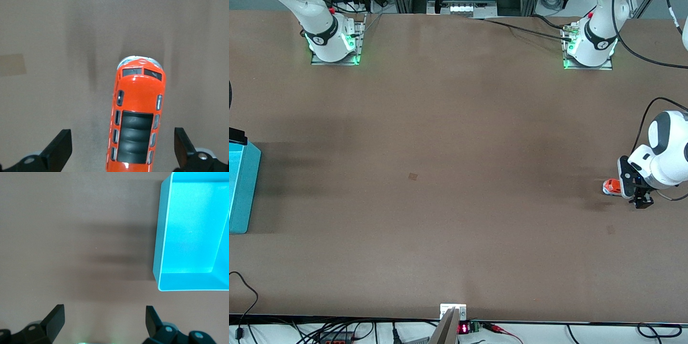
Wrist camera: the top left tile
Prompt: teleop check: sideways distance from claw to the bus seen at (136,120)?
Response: It comes to 11 mm right.

